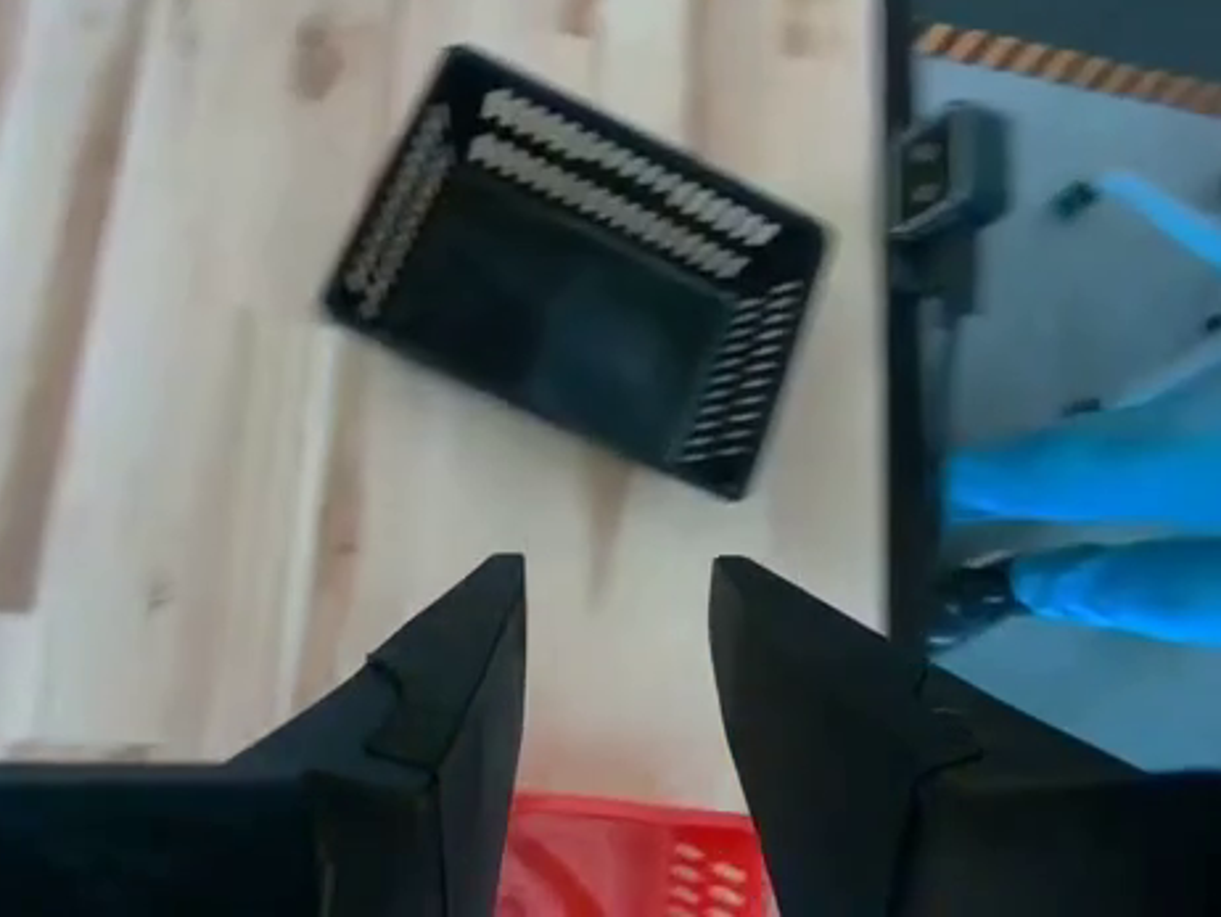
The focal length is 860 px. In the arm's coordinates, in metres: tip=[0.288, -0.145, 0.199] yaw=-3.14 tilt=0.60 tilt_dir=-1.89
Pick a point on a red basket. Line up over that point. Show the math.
Red basket: at (614, 852)
Where the gripper would land: (459, 627)
Gap right in the picture ~ 0.057 m
Gap up in the picture ~ -0.079 m
Picture right, in the arm's axes = (cos(yaw), sin(yaw)) = (cos(-3.14), sin(-3.14)) = (-1.000, -0.002)
Picture up, in the arm's axes = (-sin(yaw), cos(yaw)) = (0.002, -1.000)
Move = gap right * picture right + gap up * picture up = 0.057 * (-1.000, -0.002) + (-0.079) * (0.002, -1.000) = (-0.057, 0.079) m
Target = tip + move = (0.288, -0.145) + (-0.057, 0.079) = (0.231, -0.066) m
Length of the move = sqrt((-0.057)**2 + 0.079**2) = 0.097 m
Lined up to begin with (within 0.02 m)? 0.097 >= 0.02, so no
